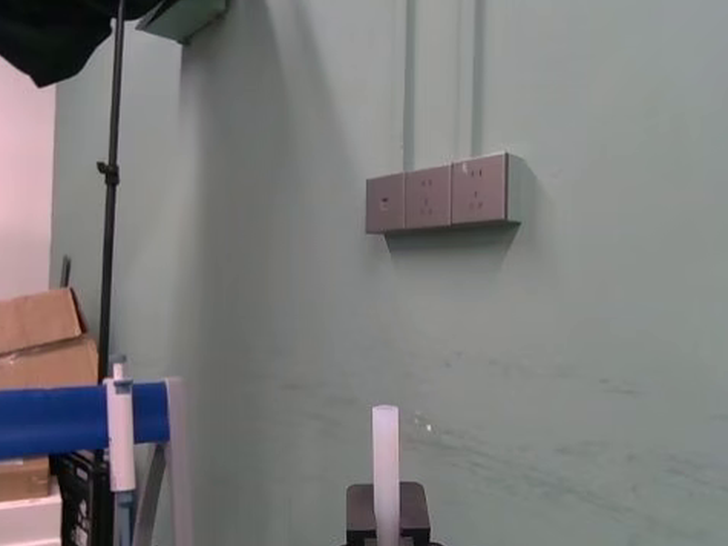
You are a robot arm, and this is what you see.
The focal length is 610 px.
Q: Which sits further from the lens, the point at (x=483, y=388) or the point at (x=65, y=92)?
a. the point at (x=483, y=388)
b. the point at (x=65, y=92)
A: b.
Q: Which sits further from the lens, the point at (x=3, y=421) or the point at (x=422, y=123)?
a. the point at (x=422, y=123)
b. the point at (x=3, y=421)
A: a.
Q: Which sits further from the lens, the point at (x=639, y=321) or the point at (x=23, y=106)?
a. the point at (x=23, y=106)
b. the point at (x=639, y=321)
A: a.
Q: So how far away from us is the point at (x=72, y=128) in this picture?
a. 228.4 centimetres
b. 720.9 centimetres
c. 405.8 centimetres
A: a.
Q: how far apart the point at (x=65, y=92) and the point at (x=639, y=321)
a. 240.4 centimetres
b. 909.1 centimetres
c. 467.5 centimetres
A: a.
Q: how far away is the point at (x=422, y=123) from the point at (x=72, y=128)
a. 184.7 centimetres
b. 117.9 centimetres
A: a.
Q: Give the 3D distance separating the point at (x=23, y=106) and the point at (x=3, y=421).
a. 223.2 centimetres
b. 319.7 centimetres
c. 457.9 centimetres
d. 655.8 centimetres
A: a.
